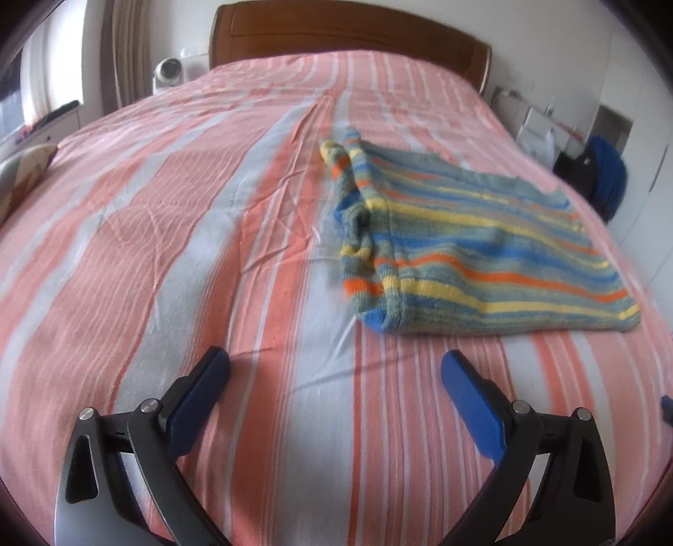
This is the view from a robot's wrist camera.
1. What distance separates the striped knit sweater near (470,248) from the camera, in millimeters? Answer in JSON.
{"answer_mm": 158}
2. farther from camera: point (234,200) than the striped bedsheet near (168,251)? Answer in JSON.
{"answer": true}
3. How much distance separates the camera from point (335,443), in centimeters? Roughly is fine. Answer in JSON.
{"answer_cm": 8}
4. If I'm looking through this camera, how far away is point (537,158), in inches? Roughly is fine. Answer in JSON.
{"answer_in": 45}
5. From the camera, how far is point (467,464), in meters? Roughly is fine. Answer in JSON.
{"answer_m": 0.07}
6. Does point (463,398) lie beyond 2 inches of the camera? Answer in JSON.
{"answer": true}
